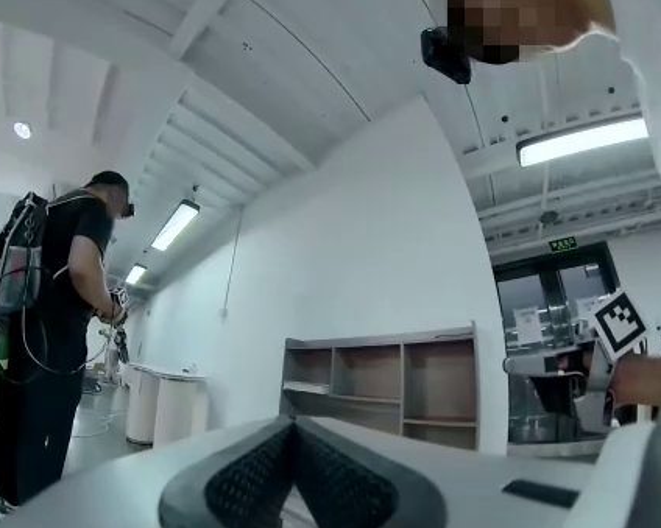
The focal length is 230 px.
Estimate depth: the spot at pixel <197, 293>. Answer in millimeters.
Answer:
2548
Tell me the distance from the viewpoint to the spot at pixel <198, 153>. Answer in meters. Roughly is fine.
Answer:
1.92
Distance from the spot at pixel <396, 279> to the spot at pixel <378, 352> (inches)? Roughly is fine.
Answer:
14
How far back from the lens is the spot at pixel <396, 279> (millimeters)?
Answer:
1109
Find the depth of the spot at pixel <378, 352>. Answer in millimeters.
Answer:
999
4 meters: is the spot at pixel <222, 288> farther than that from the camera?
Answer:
no
